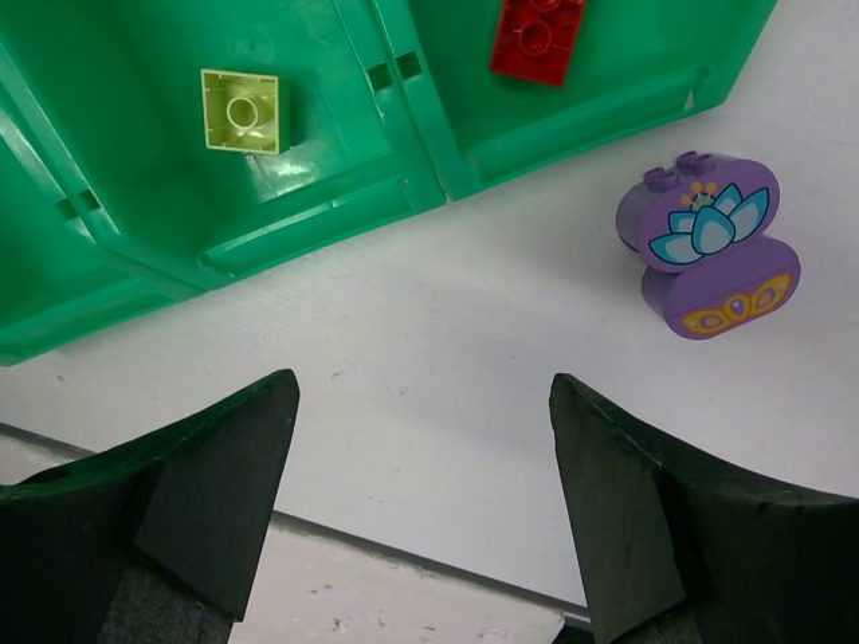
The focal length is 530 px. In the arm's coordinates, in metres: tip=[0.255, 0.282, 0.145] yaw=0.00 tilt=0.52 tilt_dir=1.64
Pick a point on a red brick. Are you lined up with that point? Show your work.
Red brick: pixel (540, 38)
Spot straight below the gripper: (442, 265)
Gap right in the picture ≈ 0.041 m
Gap up in the picture ≈ 0.102 m
Picture right, in the arm's axes = (cos(yaw), sin(yaw)) = (cos(0.00), sin(0.00)) = (1.000, 0.000)
Picture up, in the arm's axes = (-sin(yaw), cos(yaw)) = (0.000, 1.000)
Move = gap right · picture right + gap up · picture up = 0.041 · (1.000, 0.000) + 0.102 · (0.000, 1.000) = (0.041, 0.102) m
New position = tip + move = (0.255, 0.282) + (0.041, 0.102) = (0.296, 0.384) m
Distance to move = √(0.041² + 0.102²) = 0.110 m
Lined up (within 0.02 m)? 0.110 ≥ 0.02, so no
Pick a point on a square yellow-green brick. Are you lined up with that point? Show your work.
Square yellow-green brick: pixel (243, 112)
Spot straight below the gripper: (442, 265)
Gap right in the picture ≈ -0.084 m
Gap up in the picture ≈ 0.075 m
Picture right, in the arm's axes = (cos(yaw), sin(yaw)) = (cos(0.00), sin(0.00)) = (1.000, 0.000)
Picture up, in the arm's axes = (-sin(yaw), cos(yaw)) = (0.000, 1.000)
Move = gap right · picture right + gap up · picture up = -0.084 · (1.000, 0.000) + 0.075 · (0.000, 1.000) = (-0.084, 0.075) m
New position = tip + move = (0.255, 0.282) + (-0.084, 0.075) = (0.171, 0.357) m
Distance to move = √((-0.084)² + 0.075²) = 0.113 m
Lined up (within 0.02 m)? 0.113 ≥ 0.02, so no
